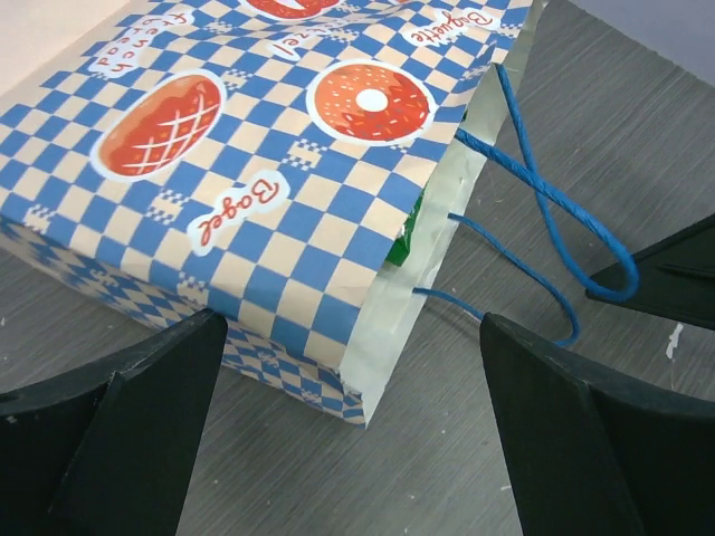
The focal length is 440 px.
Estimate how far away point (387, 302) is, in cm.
32.4
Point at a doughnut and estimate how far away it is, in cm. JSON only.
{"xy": [369, 103], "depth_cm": 16.6}
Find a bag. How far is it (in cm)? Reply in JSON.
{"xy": [231, 156], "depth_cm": 15.9}
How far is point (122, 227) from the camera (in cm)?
15.3
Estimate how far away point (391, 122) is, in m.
0.16
